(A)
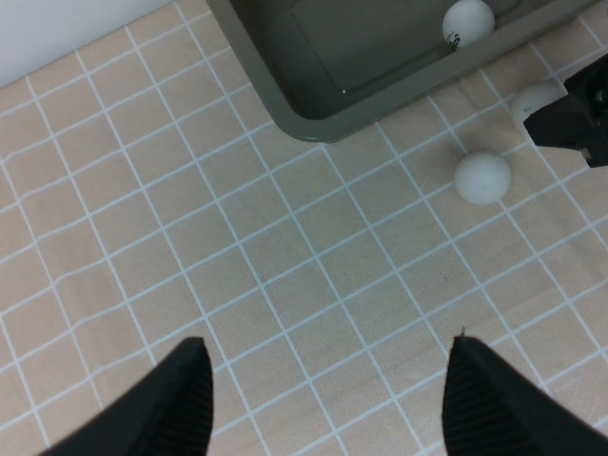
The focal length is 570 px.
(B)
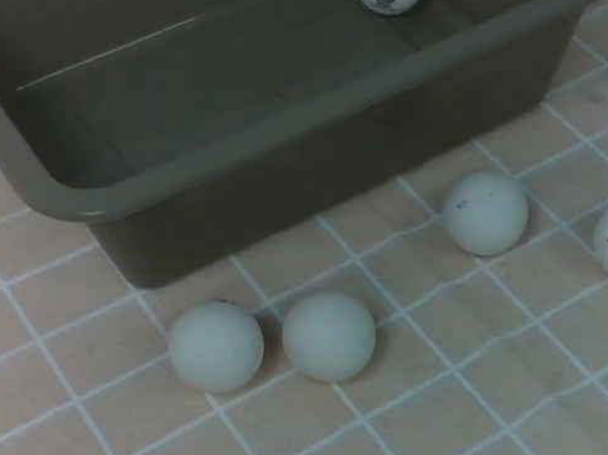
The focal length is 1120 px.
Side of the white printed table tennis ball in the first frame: right.
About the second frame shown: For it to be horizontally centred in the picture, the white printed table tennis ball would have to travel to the right.
